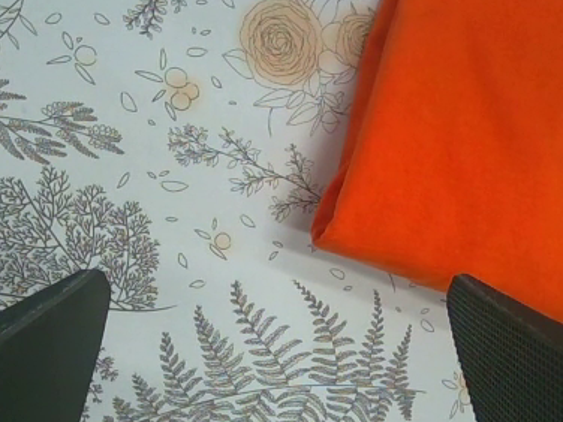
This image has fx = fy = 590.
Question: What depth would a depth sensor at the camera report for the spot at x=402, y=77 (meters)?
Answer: I'd estimate 0.255 m.

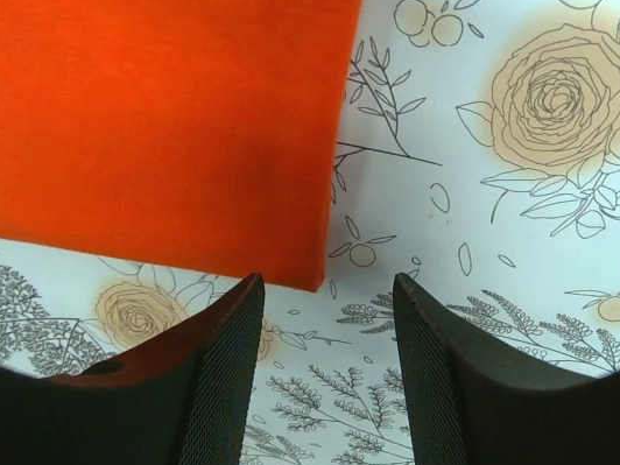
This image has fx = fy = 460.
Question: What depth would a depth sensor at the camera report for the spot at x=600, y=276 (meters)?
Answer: I'd estimate 0.147 m.

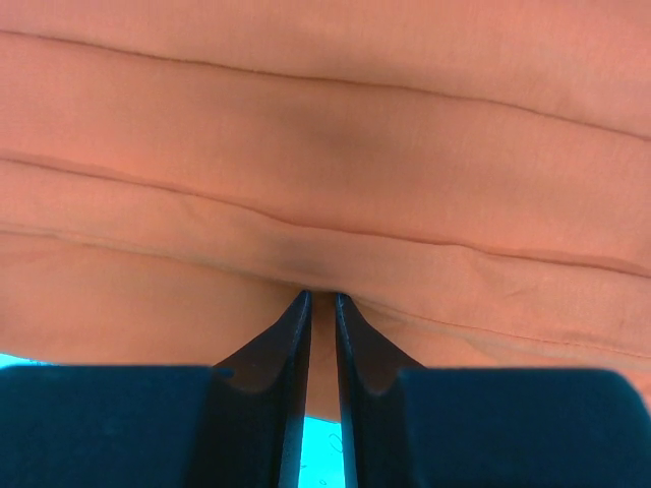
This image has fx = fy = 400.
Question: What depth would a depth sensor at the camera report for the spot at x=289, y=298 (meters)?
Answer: I'd estimate 0.155 m.

